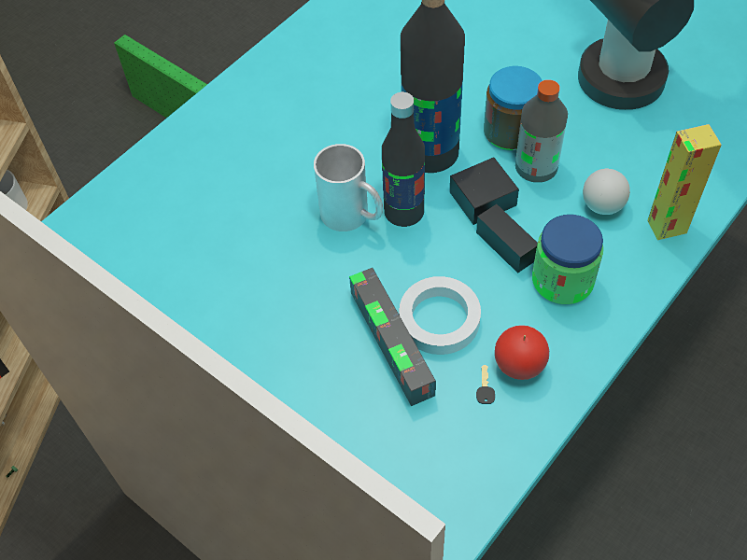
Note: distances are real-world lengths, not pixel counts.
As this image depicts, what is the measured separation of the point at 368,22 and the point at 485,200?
0.46 m

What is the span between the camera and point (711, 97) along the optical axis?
153.9cm

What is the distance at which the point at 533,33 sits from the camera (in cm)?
163.6

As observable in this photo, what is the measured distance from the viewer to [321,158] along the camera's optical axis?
1.37 meters

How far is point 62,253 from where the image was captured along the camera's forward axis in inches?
39.45

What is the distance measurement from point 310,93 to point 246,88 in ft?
0.35

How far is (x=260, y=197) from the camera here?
146.1cm

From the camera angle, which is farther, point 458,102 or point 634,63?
point 634,63

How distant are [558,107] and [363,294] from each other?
380 mm

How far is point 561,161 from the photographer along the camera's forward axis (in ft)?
4.85

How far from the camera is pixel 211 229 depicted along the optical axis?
143.1 cm

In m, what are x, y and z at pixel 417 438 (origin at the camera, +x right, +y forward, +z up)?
(0.057, 1.232, -0.202)

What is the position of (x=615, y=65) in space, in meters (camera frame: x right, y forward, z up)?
(0.375, 1.497, 0.332)

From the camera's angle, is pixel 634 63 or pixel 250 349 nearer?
pixel 250 349

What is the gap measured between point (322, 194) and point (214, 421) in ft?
1.41

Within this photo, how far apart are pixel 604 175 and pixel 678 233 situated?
13.8cm

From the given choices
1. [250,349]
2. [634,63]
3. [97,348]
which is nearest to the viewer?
[97,348]

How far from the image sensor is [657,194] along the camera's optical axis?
1.35 metres

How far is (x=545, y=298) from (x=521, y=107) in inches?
11.39

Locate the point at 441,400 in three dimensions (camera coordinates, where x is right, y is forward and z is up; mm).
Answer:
(88, 1260, -158)

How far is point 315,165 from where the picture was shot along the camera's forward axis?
1.34 metres

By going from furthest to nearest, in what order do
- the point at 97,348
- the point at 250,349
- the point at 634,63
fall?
the point at 634,63 → the point at 250,349 → the point at 97,348

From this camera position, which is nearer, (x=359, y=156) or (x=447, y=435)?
(x=447, y=435)
